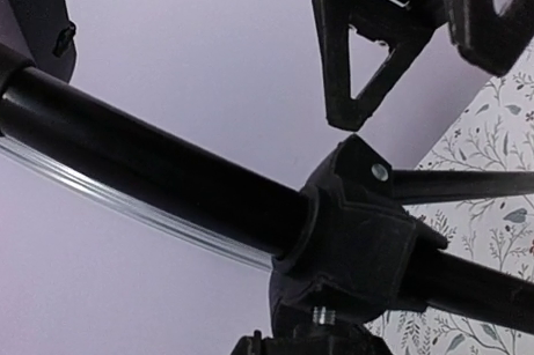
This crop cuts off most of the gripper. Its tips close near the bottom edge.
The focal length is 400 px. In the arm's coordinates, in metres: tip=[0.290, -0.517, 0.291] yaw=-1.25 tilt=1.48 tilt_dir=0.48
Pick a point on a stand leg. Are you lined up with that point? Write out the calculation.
Stand leg: at (456, 286)
Going straight down, the gripper lands at: (311, 353)
Gap right in the image: about 0.037 m
Gap up in the image: about 0.006 m
Image right, in the arm's axes = (cos(yaw), sin(yaw)) = (cos(-1.25), sin(-1.25)) = (0.315, -0.949)
Image up, in the arm's axes = (-sin(yaw), cos(yaw)) = (0.949, 0.315)
Move = gap right * image right + gap up * image up = 0.037 * (0.315, -0.949) + 0.006 * (0.949, 0.315) = (0.017, -0.033) m
Target = tip + move = (0.290, -0.517) + (0.017, -0.033) = (0.307, -0.550) m
Length of the move = sqrt(0.017^2 + (-0.033)^2) = 0.037 m
Lined up (within 0.02 m)? 0.037 >= 0.02, so no
